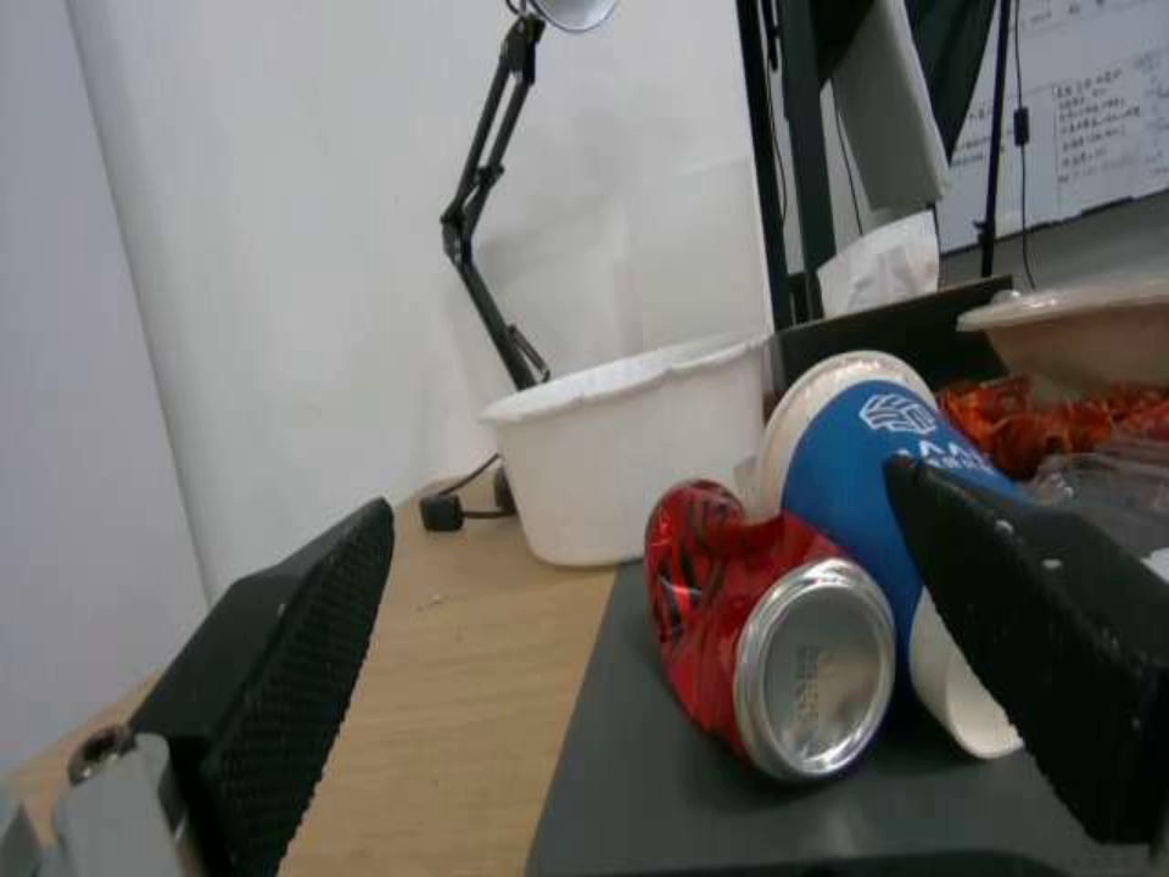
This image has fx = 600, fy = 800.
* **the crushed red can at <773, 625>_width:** 74 mm.
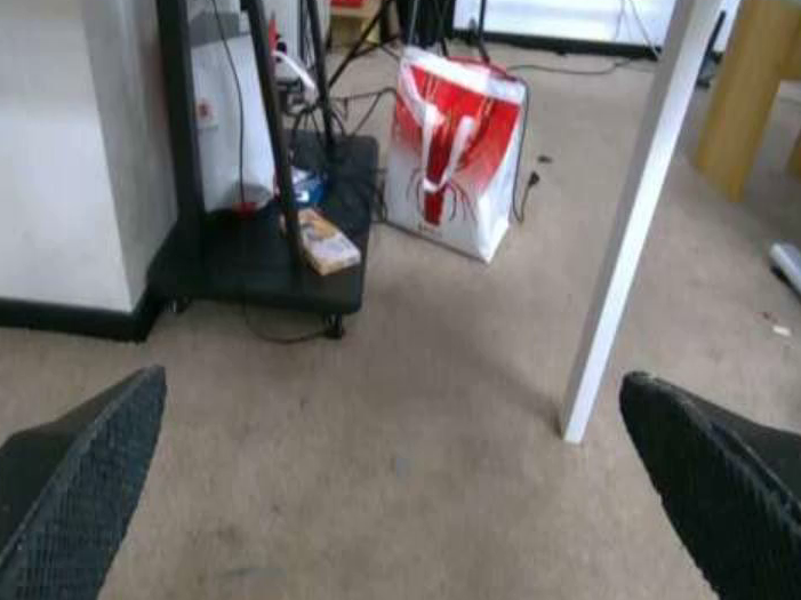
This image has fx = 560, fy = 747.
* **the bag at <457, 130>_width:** 295 mm.
